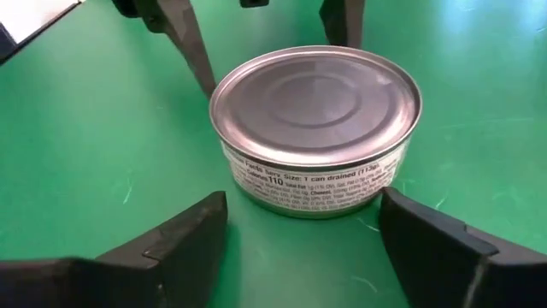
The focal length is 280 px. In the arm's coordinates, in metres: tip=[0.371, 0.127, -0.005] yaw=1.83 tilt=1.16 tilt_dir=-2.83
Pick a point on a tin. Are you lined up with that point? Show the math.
Tin: at (316, 128)
Going straight down, the gripper lands at: (303, 202)
Offset right in the image ≈ 0.007 m
Offset up in the image ≈ 0.010 m
Image right, in the arm's axes = (cos(yaw), sin(yaw)) = (cos(1.83), sin(1.83)) = (-0.256, 0.967)
Image up, in the arm's axes = (-sin(yaw), cos(yaw)) = (-0.967, -0.256)
Move = offset right · image right + offset up · image up = 0.007 · (-0.256, 0.967) + 0.010 · (-0.967, -0.256) = (-0.011, 0.004) m
Goal = tip + move = (0.371, 0.127) + (-0.011, 0.004) = (0.360, 0.131) m
Length of the move = √((-0.011)² + 0.004²) = 0.012 m
Lined up (within 0.02 m)? 0.012 < 0.02, so yes
